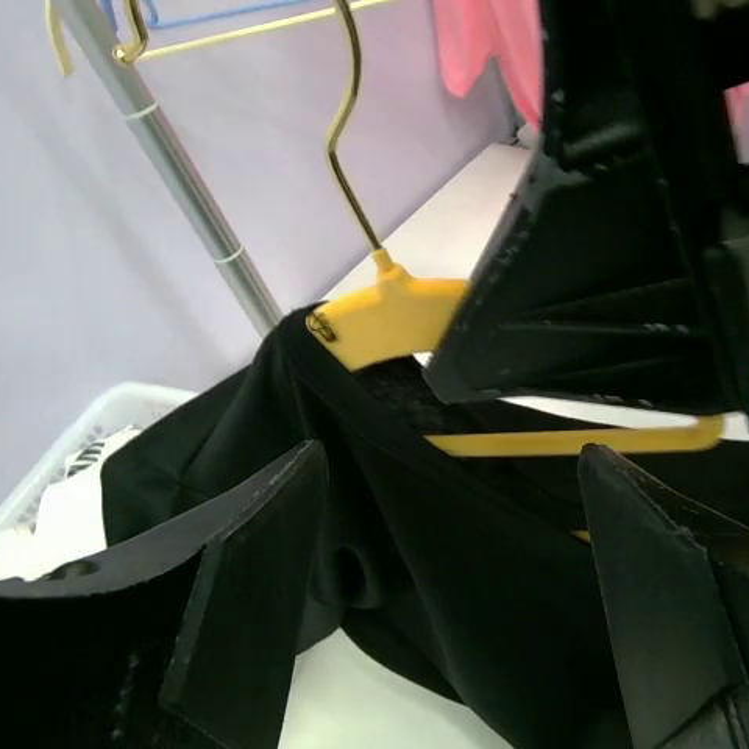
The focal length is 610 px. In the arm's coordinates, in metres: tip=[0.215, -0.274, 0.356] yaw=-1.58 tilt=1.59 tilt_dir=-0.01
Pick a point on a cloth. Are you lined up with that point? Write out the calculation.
Cloth: pixel (454, 573)
Spot straight below the gripper: (525, 588)
Gap right in the image: about -0.025 m
Gap up in the image: about 0.007 m
Image right, in the arm's axes = (cos(yaw), sin(yaw)) = (cos(-1.58), sin(-1.58)) = (-0.009, -1.000)
Image up, in the arm's axes = (-sin(yaw), cos(yaw)) = (1.000, -0.009)
Move = gap right * image right + gap up * image up = -0.025 * (-0.009, -1.000) + 0.007 * (1.000, -0.009) = (0.007, 0.025) m
New position = tip + move = (0.215, -0.274) + (0.007, 0.025) = (0.222, -0.249) m
Length of the move = sqrt(0.007^2 + 0.025^2) = 0.026 m
Lined up (within 0.02 m)? 0.026 >= 0.02, so no
